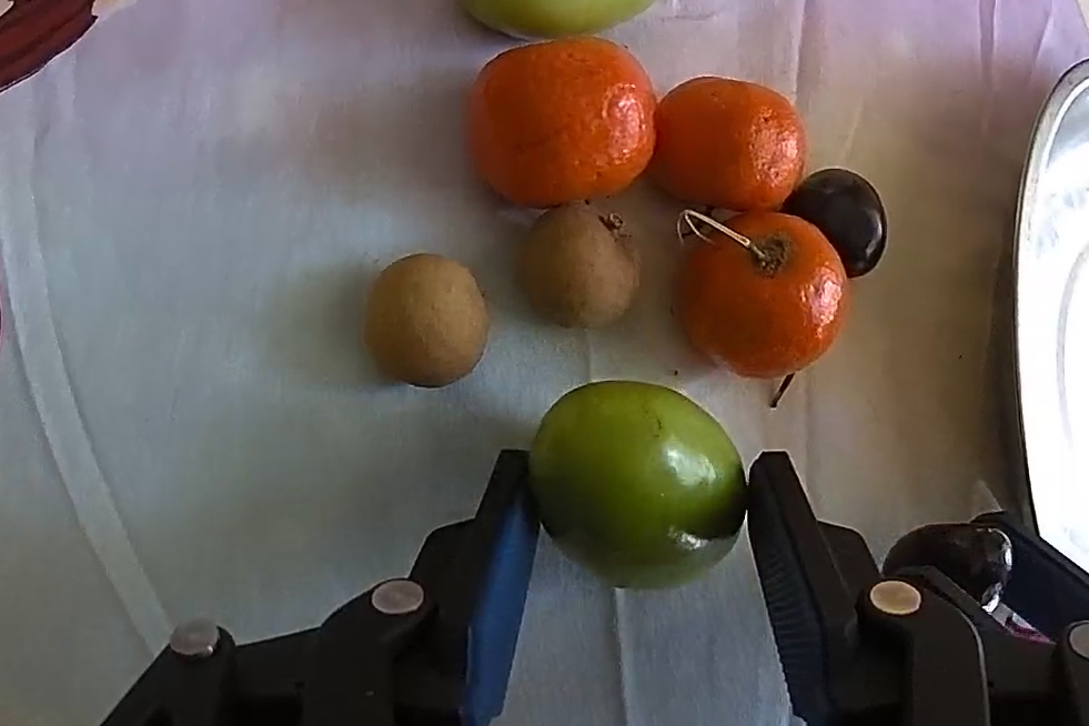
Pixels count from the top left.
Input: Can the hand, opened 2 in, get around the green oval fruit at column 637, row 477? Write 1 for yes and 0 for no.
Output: 1
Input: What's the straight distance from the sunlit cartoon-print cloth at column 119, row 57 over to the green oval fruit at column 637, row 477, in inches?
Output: Around 6.2 in
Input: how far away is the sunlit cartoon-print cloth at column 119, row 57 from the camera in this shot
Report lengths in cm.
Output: Around 12.4 cm
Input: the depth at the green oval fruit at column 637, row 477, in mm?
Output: Around 103 mm
